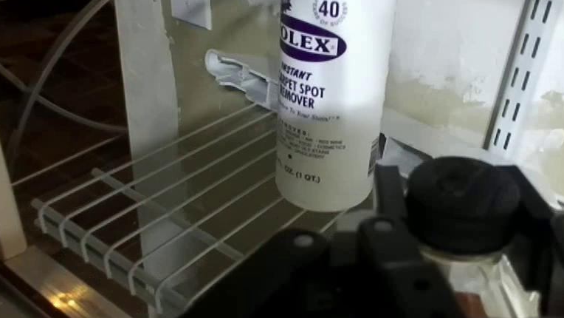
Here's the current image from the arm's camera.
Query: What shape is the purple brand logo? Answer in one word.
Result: Oval
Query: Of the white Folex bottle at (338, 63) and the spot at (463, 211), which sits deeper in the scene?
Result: Of the white Folex bottle at (338, 63) and the spot at (463, 211), the camera is farther from the white Folex bottle.
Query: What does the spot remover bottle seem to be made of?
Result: Translucent plastic
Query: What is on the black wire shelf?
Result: The wire shelf is white, not black, and a spot remover bottle stands on it.
